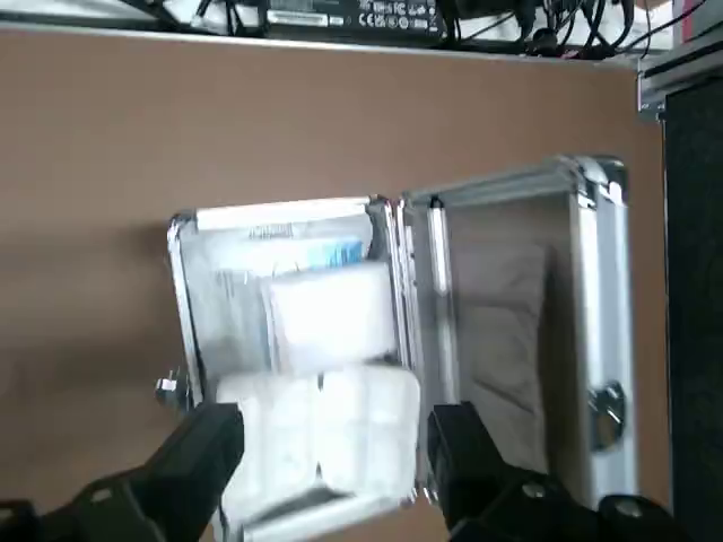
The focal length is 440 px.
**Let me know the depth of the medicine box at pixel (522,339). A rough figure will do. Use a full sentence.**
The z-distance from the camera to the medicine box at pixel (522,339) is 26cm.

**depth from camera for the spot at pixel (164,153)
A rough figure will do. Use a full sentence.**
From the look of it, the spot at pixel (164,153) is 39cm from the camera.

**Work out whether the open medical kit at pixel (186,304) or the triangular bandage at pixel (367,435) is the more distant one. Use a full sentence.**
Of the open medical kit at pixel (186,304) and the triangular bandage at pixel (367,435), the camera is farther from the triangular bandage.

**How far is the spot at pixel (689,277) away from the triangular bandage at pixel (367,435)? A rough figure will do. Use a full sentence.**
From the spot at pixel (689,277) to the triangular bandage at pixel (367,435) it is 57cm.

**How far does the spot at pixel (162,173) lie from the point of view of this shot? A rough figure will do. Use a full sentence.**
The camera sees the spot at pixel (162,173) at a depth of 39cm.

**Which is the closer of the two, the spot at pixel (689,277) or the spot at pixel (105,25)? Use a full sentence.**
Of the spot at pixel (689,277) and the spot at pixel (105,25), the one in front from the camera's view is the spot at pixel (105,25).

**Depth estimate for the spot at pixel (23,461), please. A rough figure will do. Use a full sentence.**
Relative to the camera, the spot at pixel (23,461) sits at a depth of 36cm.

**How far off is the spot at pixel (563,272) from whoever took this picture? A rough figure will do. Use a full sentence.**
Along the camera's viewing axis, the spot at pixel (563,272) is 23cm out.

